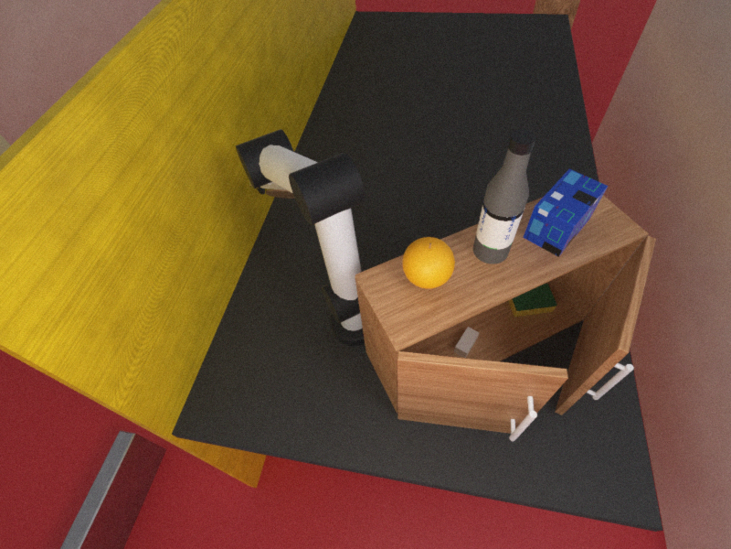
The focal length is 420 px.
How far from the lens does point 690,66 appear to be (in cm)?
140.9

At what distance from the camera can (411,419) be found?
33.31 inches

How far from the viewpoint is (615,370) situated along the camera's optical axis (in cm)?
88.9

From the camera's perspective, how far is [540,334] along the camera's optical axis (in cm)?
94.2

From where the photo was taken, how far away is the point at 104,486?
4.015 feet

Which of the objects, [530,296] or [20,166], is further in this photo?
[530,296]

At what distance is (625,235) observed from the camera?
71.6 cm

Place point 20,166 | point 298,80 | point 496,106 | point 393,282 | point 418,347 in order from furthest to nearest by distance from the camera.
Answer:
point 496,106 > point 298,80 > point 418,347 > point 393,282 > point 20,166

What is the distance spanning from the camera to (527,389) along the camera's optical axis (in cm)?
63.3

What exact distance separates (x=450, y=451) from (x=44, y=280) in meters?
0.734

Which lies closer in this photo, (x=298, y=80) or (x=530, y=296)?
(x=530, y=296)

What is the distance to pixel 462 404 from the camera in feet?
2.399

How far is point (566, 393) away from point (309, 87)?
1.245 metres

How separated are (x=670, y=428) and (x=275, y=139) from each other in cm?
142.3

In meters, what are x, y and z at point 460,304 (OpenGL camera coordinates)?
(0.150, -0.047, -0.659)

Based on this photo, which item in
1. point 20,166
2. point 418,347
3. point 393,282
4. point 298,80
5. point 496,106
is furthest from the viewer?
point 496,106

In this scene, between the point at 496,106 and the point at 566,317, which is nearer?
the point at 566,317

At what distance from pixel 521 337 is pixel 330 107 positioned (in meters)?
1.061

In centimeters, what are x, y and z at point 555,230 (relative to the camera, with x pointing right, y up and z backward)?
(30.4, 7.1, -66.6)

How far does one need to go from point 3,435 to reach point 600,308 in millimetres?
2043

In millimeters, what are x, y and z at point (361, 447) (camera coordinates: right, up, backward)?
(-8, -347, -832)

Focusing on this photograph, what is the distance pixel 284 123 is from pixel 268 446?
3.027ft

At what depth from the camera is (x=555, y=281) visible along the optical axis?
0.999 meters
